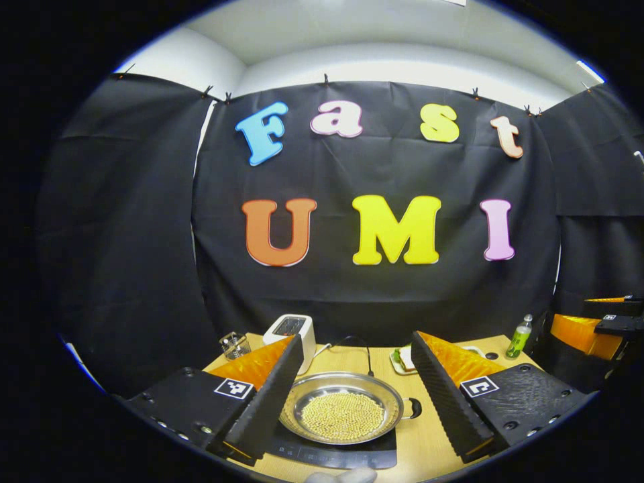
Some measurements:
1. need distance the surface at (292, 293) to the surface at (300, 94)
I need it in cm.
99.3cm
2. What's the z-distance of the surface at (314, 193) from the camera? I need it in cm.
78.8cm
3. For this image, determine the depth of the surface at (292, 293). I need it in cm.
81.7cm
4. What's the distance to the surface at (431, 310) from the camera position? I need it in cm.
72.0cm
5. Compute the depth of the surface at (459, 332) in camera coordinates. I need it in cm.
69.7cm
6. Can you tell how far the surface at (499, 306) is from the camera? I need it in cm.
63.9cm
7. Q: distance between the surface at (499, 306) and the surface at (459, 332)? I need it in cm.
21.9cm
